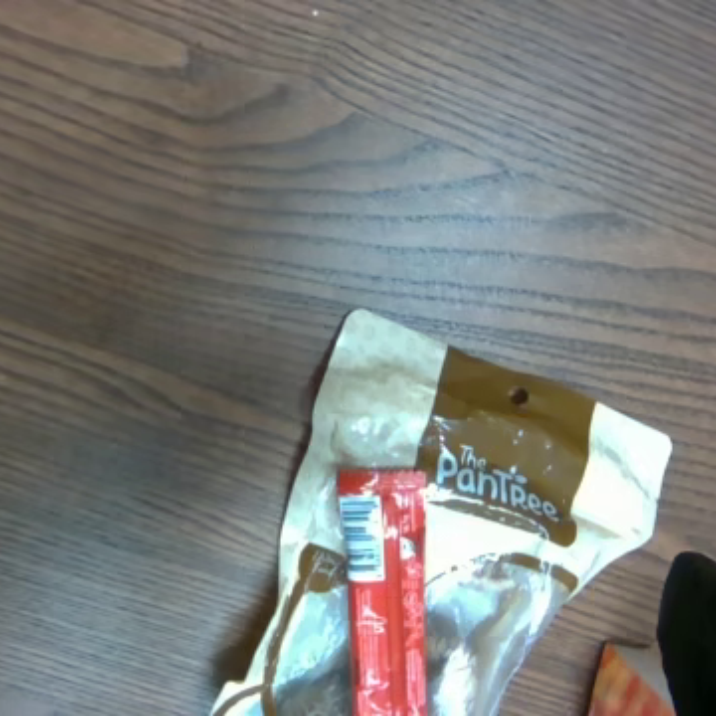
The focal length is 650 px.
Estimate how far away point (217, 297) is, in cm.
25.9
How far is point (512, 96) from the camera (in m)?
0.253
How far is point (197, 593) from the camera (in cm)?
27.8
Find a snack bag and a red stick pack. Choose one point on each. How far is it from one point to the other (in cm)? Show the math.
Snack bag: pixel (539, 464), depth ≈ 25.7 cm
Red stick pack: pixel (380, 494), depth ≈ 24.4 cm
Difference in the image plane ≈ 6.5 cm
Depth difference = 25.7 − 24.4 = 1.3 cm
Straight-line distance = √(difference in the image plane² + depth difference²) = √(6.5² + 1.3²) = 6.6 cm
